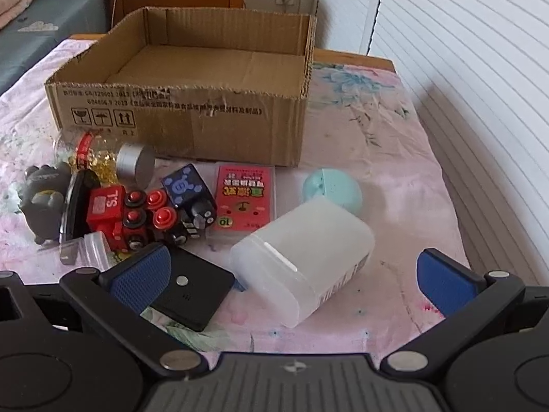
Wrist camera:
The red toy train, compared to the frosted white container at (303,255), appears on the left side in the image.
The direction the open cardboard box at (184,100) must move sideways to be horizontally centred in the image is right.
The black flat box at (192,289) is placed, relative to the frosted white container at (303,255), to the left in this shot.
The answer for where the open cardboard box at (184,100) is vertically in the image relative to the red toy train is up.
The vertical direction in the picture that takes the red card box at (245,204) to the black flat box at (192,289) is down.
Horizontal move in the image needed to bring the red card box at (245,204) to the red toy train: left.
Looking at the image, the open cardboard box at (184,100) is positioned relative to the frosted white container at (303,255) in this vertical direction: up.
